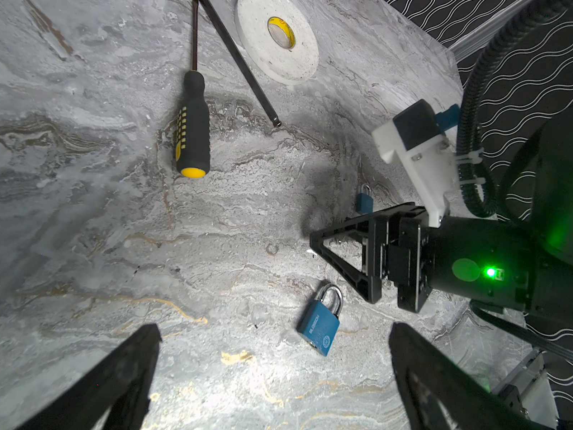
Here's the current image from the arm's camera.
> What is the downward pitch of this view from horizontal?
54 deg.
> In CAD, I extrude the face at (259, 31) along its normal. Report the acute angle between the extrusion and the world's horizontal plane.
88 deg.
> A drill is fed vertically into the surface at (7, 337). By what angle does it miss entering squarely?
0 deg.
